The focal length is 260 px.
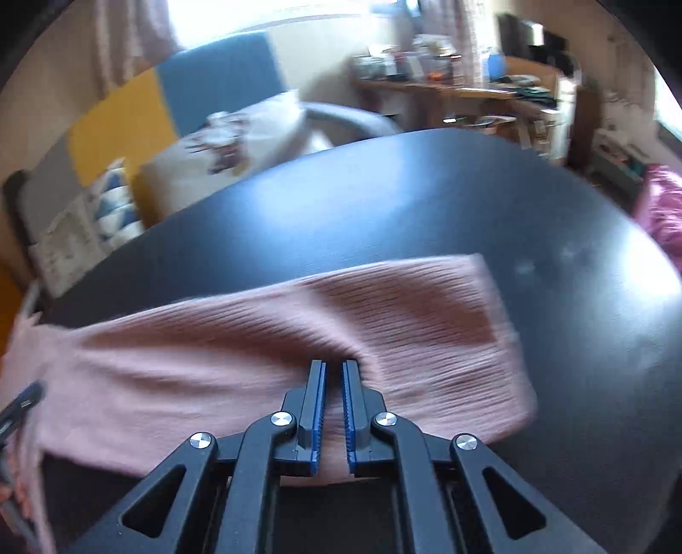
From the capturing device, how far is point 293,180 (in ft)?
1.046

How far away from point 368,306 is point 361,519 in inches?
4.39

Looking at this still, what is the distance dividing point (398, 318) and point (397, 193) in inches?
6.90

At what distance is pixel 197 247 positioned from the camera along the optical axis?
0.260 metres

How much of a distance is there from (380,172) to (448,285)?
0.218 meters

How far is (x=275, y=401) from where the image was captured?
121 mm

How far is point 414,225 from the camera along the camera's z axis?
0.719ft

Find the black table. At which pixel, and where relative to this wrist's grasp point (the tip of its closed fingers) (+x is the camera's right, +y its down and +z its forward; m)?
(383, 205), offset (0.044, -0.127, 0.117)

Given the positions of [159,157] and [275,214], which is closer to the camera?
[275,214]

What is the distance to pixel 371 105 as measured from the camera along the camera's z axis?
3.251ft

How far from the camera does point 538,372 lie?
0.119 meters

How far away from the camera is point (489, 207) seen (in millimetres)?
224

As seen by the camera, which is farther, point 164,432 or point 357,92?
point 357,92

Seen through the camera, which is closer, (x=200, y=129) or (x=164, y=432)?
(x=164, y=432)

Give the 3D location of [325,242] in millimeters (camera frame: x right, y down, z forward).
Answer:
(-11, -46, 222)

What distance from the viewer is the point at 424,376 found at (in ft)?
0.386

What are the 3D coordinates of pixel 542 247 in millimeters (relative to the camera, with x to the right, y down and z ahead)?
(183, -44, 179)

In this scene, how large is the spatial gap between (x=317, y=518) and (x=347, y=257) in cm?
18.0
